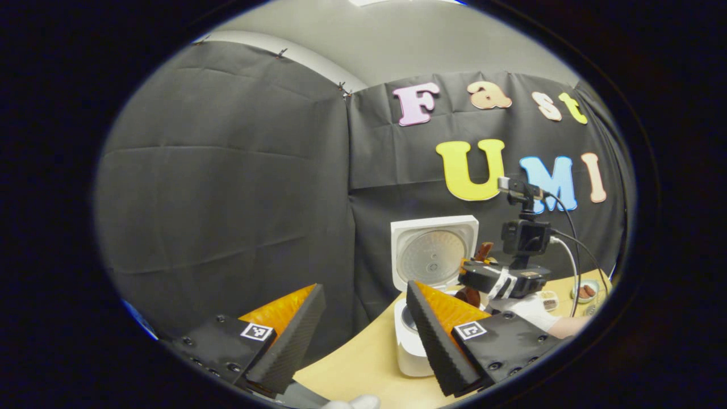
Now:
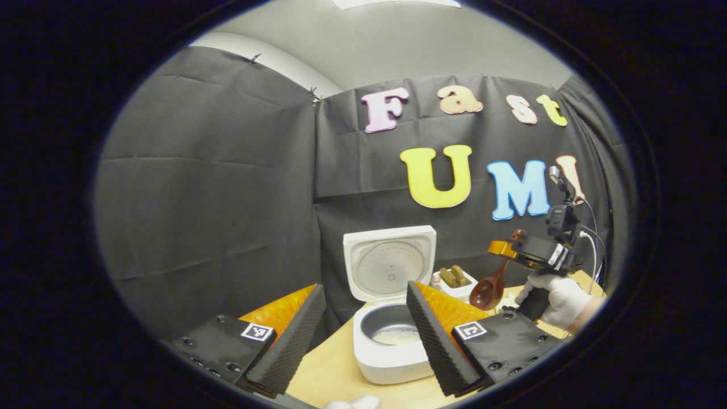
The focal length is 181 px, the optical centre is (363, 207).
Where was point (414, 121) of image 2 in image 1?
[447, 115]
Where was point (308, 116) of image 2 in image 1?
[340, 109]
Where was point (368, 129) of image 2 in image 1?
[402, 122]
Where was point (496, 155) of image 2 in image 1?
[527, 150]
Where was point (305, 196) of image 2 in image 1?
[341, 188]
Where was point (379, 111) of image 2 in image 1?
[411, 105]
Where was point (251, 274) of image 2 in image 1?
[286, 265]
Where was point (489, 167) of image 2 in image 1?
[522, 161]
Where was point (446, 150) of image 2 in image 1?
[480, 144]
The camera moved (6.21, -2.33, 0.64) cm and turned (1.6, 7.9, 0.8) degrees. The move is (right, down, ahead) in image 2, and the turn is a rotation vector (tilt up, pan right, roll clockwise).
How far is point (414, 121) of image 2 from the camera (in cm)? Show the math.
Same point in image 1: (447, 115)
Lens distortion: too large to triangulate
Depth ≈ 88.9 cm
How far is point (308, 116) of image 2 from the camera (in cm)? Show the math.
Same point in image 1: (340, 109)
Lens distortion: too large to triangulate
Depth ≈ 106.9 cm
